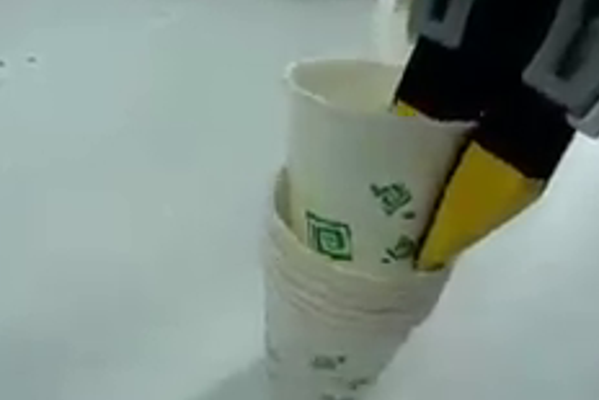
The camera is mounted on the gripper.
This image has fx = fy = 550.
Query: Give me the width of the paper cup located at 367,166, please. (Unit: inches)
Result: 2.3 inches.
